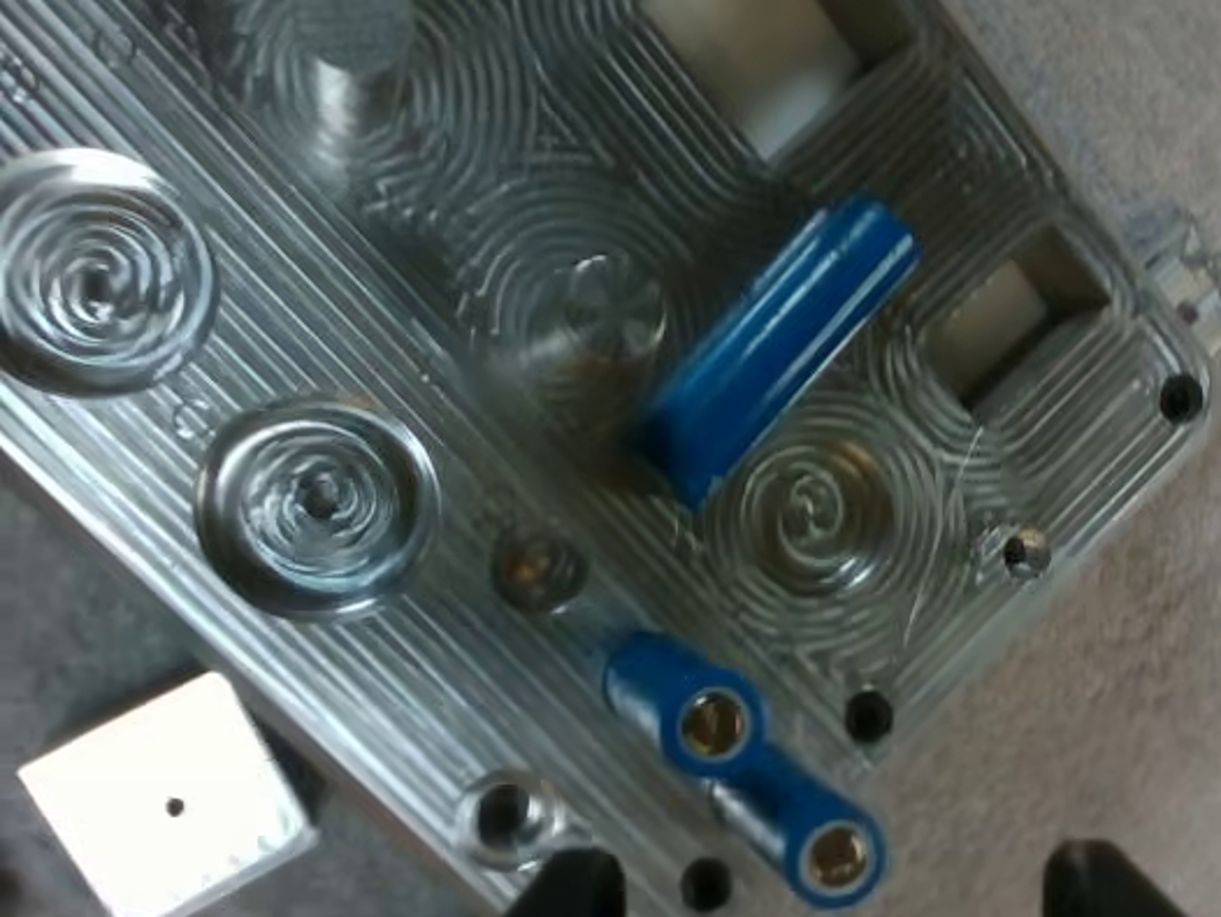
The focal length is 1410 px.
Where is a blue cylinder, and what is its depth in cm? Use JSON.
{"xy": [841, 270], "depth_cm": 25.0}
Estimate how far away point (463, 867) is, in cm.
26.0
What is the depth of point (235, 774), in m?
0.27
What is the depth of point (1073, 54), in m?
0.35
